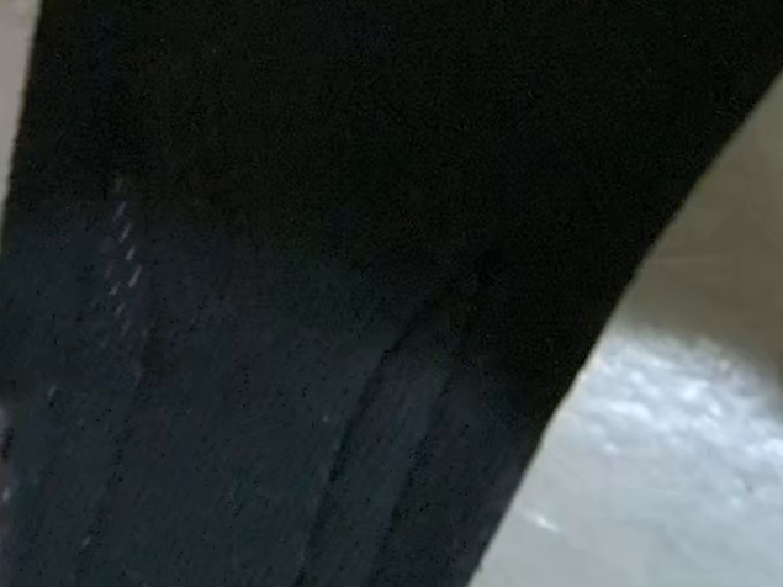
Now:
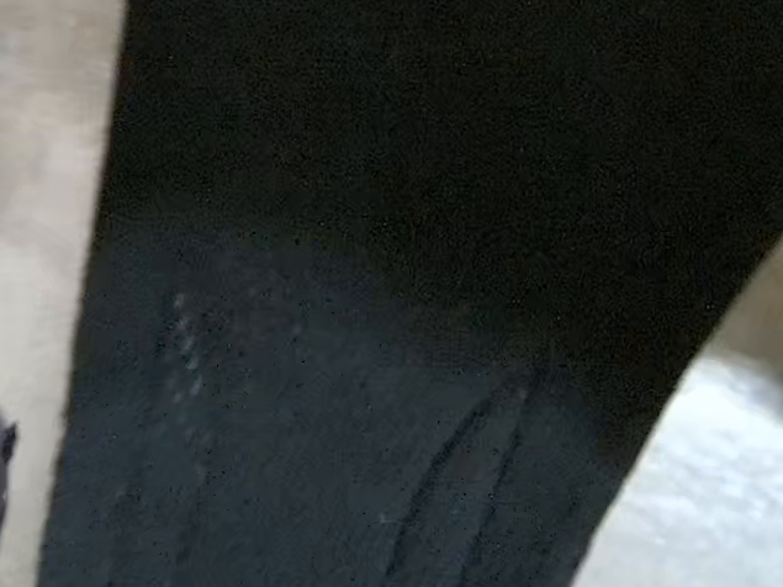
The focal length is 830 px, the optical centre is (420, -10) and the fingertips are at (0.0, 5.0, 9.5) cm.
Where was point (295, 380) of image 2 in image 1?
[236, 274]
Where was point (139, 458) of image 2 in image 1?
[73, 355]
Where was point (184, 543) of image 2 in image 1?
[118, 445]
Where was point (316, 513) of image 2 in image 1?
[258, 413]
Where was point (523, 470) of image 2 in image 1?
[473, 369]
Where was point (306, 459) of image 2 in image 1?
[249, 355]
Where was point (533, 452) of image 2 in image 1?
[483, 352]
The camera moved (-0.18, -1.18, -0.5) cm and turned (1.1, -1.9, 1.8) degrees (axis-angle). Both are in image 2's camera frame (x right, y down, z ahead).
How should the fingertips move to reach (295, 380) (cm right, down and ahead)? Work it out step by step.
Same point in image 1: (236, 274)
Lens distortion: small, but non-square pixels can throw off triangulation
Depth ~ 10.5 cm
Right of the camera ~ -1.6 cm
Down from the camera ~ 4.6 cm
From the fingertips = (right, down, depth) - fingertips = (-1.6, 4.6, 10.5) - (0.0, 5.0, 9.5) = (-1.6, -0.4, 1.0) cm
Between the fingers? maybe
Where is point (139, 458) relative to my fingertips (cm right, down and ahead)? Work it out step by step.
Same point in image 1: (73, 355)
Lens distortion: small, but non-square pixels can throw off triangulation
Depth ~ 11.3 cm
Right of the camera ~ -3.8 cm
Down from the camera ~ 6.0 cm
From the fingertips = (right, down, depth) - fingertips = (-3.8, 6.0, 11.3) - (0.0, 5.0, 9.5) = (-3.8, 1.0, 1.8) cm
Between the fingers? maybe
